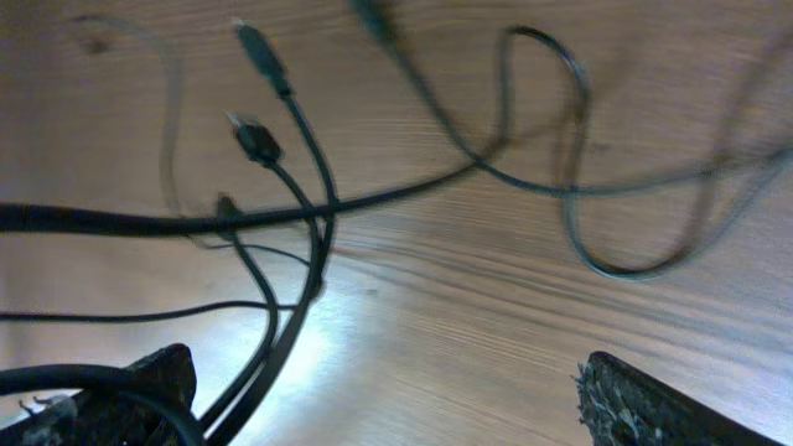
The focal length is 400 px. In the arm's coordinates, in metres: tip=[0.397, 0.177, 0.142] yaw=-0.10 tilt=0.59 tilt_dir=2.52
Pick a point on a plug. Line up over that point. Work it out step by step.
Plug: pixel (252, 134)
Going straight down, the gripper lands at: (530, 250)
Offset right in the image ≈ -0.219 m
Offset up in the image ≈ 0.070 m
Image right, in the arm's axes = (cos(yaw), sin(yaw)) = (cos(-0.10), sin(-0.10)) = (0.995, -0.100)
Image up, in the arm's axes = (-sin(yaw), cos(yaw)) = (0.100, 0.995)
Move = offset right × image right + offset up × image up = -0.219 × (0.995, -0.100) + 0.070 × (0.100, 0.995) = (-0.211, 0.092) m
New position = tip + move = (0.397, 0.177) + (-0.211, 0.092) = (0.186, 0.269) m
Length of the move = √((-0.211)² + 0.092²) = 0.230 m
Lined up before moving (within 0.02 m)? 0.230 ≥ 0.02, so no
